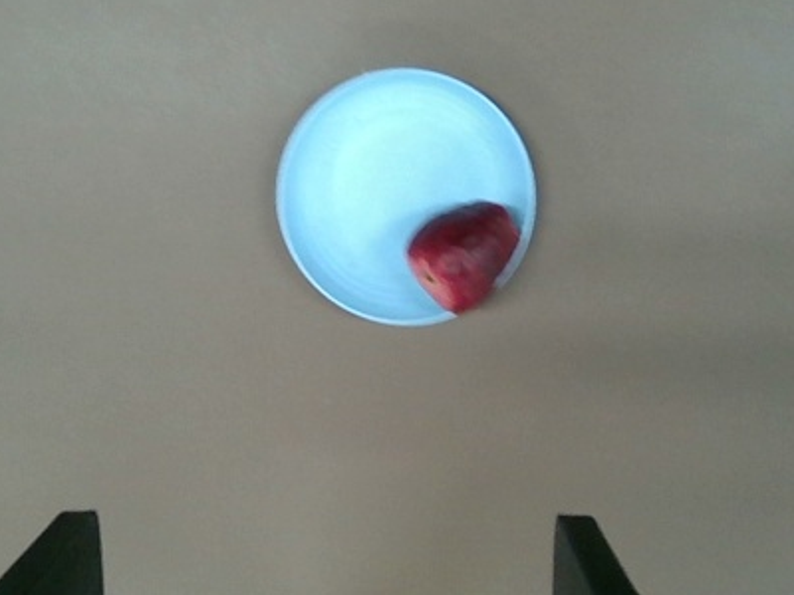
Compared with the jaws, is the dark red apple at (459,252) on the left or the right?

I'm going with right.

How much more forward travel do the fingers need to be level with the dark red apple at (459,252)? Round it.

40cm in the pointing direction.

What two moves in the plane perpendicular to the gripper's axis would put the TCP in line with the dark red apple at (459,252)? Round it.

The gripper should go 7cm to the right and 4cm up.

